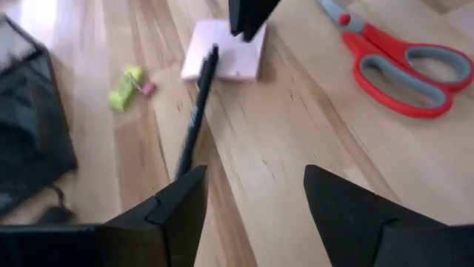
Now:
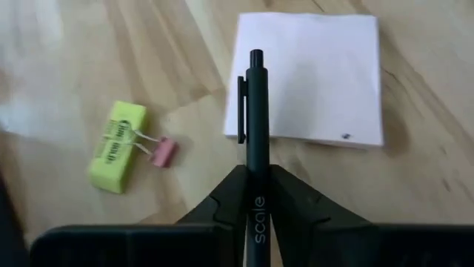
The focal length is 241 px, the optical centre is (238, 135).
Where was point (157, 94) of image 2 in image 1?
[150, 64]
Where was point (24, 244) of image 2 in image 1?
[70, 136]
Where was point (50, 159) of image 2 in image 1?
[89, 98]
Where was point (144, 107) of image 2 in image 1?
[141, 68]
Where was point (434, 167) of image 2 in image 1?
[286, 88]
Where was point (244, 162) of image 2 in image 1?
[189, 92]
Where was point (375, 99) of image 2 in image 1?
[257, 55]
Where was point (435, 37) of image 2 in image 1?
[299, 27]
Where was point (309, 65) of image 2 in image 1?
[228, 43]
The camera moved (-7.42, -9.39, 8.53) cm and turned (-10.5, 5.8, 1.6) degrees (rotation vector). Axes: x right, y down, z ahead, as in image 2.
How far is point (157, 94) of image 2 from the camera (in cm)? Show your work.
In image 1: (150, 64)
Lens distortion: small
Without the rotation = (150, 64) rotated by (10.5, -5.8, -1.6) degrees = (110, 11)
Shift in y = 11 - 94 = -83 px
Pixels from centre = 11 - 135 = -124 px
Depth = (focal length * move down - pixels from centre * move ahead) / shift = (241 * (-9.39) - (-124) * 8.53) / (-83) = (-2262.99 - (-1057.72)) / (-83) = -1205.27 / (-83) = 14.5 cm
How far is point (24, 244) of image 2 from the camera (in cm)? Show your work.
In image 1: (70, 136)
Lens distortion: small
Without the rotation = (70, 136) rotated by (10.5, -5.8, -1.6) degrees = (27, 95)
Shift in y = 95 - 244 = -149 px
Pixels from centre = 95 - 135 = -40 px
Depth = (focal length * move down - pixels from centre * move ahead) / shift = (241 * (-9.39) - (-40) * 8.53) / (-149) = (-2262.99 - (-341.2)) / (-149) = -1921.79 / (-149) = 12.9 cm
